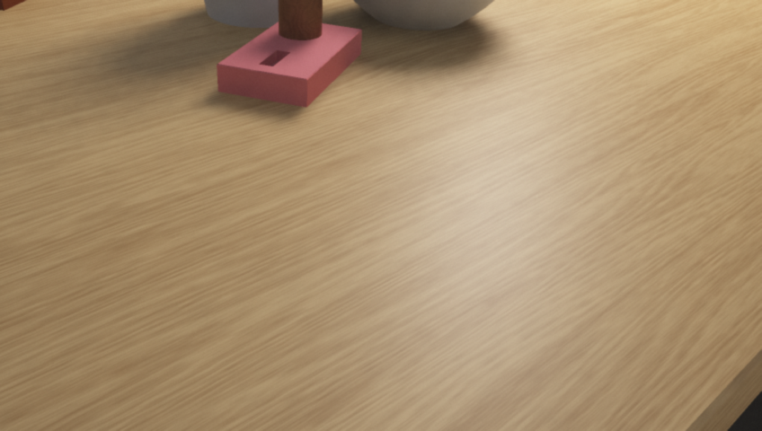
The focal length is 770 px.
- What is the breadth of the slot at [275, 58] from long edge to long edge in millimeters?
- 8 millimetres
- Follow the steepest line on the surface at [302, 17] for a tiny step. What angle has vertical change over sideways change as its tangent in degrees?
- 90°
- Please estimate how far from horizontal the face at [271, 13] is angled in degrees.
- 78°
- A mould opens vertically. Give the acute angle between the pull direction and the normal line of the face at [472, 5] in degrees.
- 51°
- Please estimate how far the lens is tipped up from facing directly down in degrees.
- 59°
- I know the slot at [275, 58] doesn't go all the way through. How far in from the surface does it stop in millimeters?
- 6 millimetres
